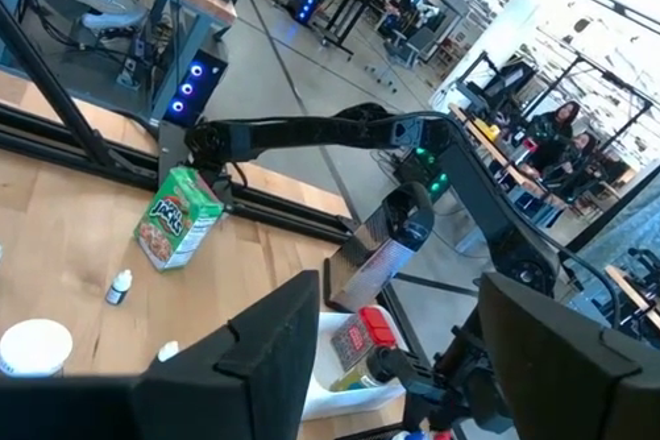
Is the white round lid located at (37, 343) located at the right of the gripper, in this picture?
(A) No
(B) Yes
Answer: A
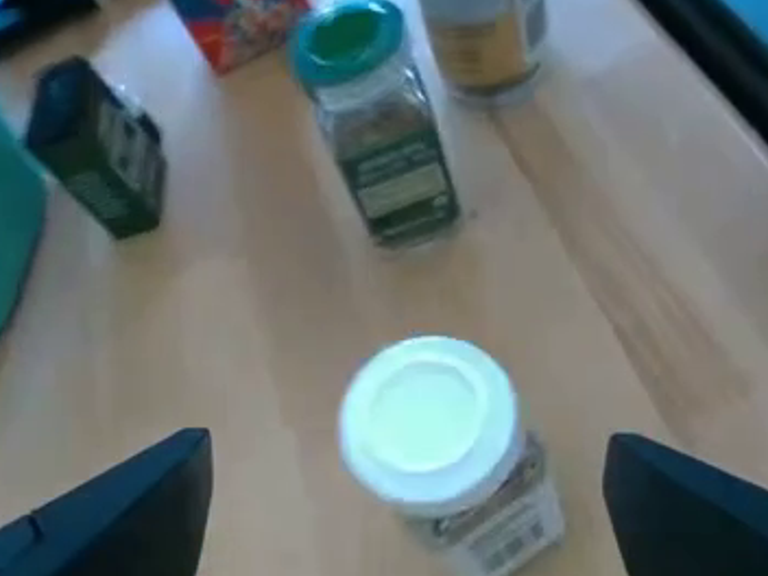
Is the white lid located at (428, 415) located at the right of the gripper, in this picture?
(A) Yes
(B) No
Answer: A
